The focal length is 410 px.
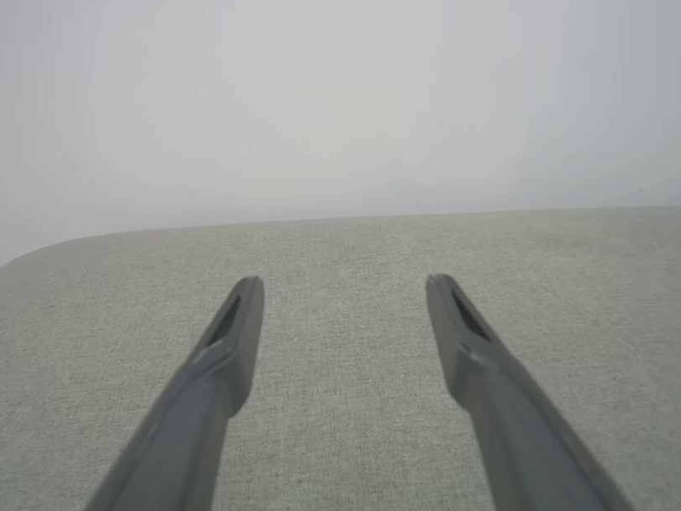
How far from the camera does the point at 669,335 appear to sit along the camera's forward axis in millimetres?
279

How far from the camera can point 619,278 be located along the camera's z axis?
338 mm

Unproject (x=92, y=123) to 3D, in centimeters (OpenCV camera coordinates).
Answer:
(-34.2, -18.3, 55.5)

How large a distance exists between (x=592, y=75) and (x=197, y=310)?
0.637 meters

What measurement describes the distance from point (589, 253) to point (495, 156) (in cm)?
31.1

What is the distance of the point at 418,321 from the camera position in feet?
0.990

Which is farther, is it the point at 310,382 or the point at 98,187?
the point at 98,187

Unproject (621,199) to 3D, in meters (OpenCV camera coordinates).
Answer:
(0.496, -0.099, 0.704)

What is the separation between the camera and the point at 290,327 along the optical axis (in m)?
0.305

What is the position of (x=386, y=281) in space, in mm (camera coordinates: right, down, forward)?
(39, 21, 346)

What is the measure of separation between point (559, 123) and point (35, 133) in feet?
2.527

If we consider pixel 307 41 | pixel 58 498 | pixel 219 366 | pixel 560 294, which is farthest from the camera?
pixel 307 41

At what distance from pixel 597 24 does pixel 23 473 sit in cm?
77.0

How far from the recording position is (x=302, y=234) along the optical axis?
438mm

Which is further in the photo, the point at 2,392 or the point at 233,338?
the point at 2,392

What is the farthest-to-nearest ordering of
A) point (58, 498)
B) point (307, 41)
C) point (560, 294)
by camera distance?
1. point (307, 41)
2. point (560, 294)
3. point (58, 498)

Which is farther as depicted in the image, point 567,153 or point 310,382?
point 567,153

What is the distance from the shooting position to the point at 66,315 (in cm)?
34.5

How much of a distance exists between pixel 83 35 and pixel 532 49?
1.974ft

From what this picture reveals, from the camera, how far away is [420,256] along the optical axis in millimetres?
380

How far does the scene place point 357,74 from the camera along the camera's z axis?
21.83 inches

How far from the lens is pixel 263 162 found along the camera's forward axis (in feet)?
2.000

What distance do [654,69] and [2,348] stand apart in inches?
34.19
